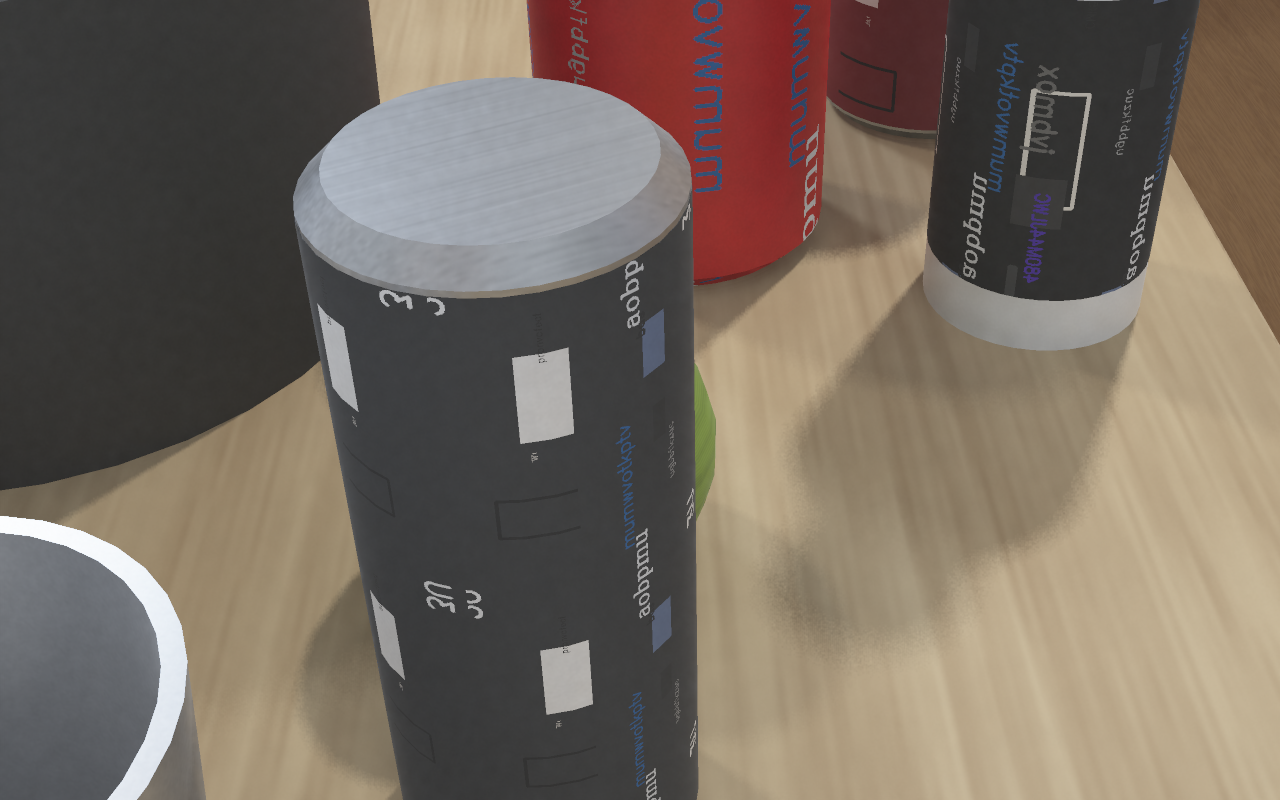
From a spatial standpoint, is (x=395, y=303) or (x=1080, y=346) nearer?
(x=395, y=303)

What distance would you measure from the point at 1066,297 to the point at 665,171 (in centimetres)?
20.7

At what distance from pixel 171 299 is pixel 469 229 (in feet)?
0.597

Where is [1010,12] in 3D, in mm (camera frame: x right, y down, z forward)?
(81, -85, 351)

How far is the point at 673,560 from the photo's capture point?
23.7cm

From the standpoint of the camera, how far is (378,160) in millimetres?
210

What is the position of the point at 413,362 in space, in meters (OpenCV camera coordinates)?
(-0.028, -0.005, 0.201)

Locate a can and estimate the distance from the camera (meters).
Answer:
(516, 432), 0.206 meters

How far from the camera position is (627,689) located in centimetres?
24.3

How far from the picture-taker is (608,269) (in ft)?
0.644

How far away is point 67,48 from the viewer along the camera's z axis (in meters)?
0.313

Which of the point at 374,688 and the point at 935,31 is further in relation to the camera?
the point at 935,31

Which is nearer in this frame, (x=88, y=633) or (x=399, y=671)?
(x=88, y=633)

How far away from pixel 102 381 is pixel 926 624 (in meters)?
0.189

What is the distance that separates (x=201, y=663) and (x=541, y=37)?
174mm

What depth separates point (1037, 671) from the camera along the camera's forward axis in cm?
31.4

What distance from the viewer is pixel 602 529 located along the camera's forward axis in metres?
0.221

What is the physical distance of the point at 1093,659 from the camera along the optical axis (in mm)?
316
